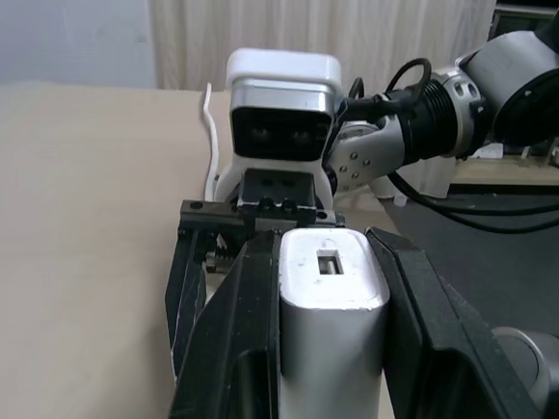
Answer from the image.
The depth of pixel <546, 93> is 0.248 m.
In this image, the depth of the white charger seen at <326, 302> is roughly 0.071 m.
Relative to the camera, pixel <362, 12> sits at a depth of 1.301 m.
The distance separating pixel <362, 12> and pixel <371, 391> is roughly 1.447 m.
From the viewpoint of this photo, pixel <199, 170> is 0.367 m away.
